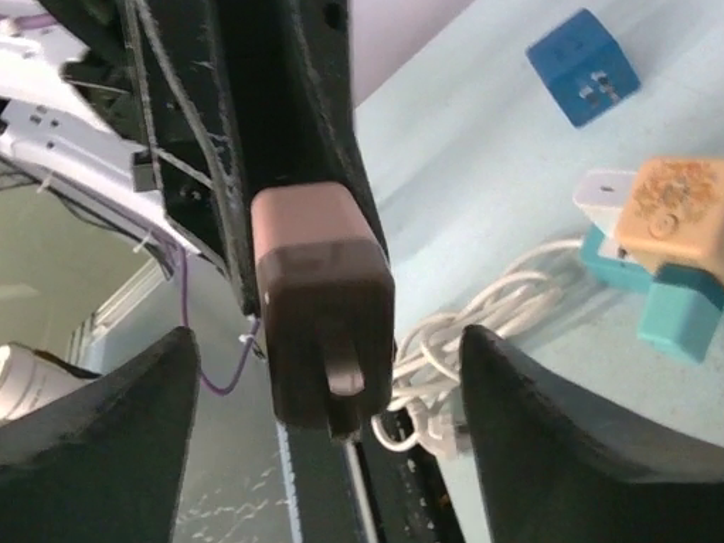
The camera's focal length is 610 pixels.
For a two-finger grasp, how wide is the teal plug located at 686,295? A rough figure will do.
=> 0.04 m
